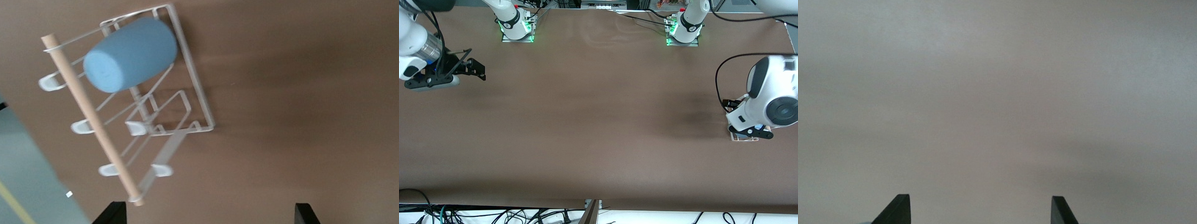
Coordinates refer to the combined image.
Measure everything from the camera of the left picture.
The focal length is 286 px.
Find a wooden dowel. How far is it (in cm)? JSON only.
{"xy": [92, 119], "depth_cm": 33.9}
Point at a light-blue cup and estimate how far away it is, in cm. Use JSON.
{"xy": [133, 57], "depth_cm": 33.8}
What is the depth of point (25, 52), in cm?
54.8
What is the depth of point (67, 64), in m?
0.31
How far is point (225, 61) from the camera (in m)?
0.45
